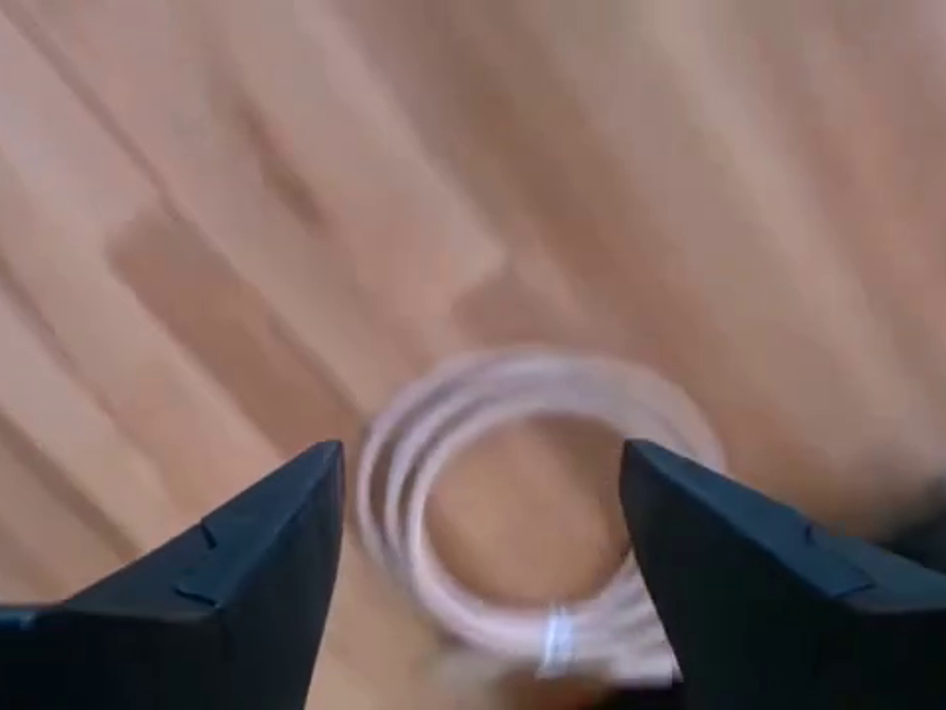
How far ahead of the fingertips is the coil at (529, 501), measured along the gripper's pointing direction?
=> Close to 148 mm.
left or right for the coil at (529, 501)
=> From what I can see, right.
